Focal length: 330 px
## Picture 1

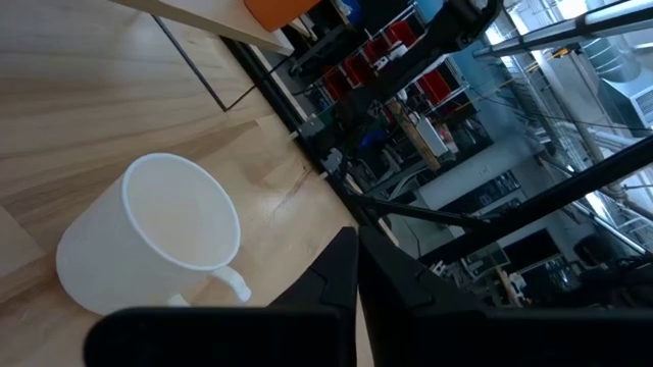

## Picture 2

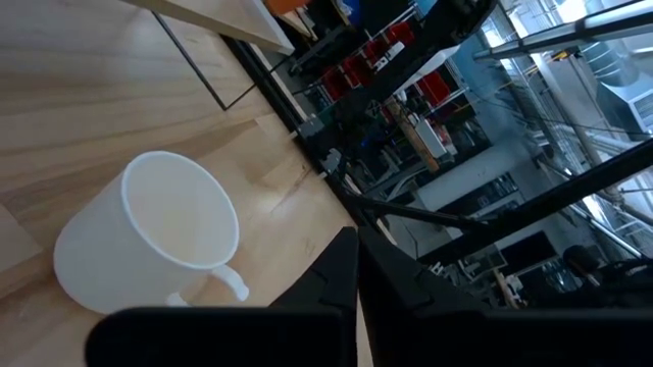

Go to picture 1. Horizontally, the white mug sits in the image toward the left.
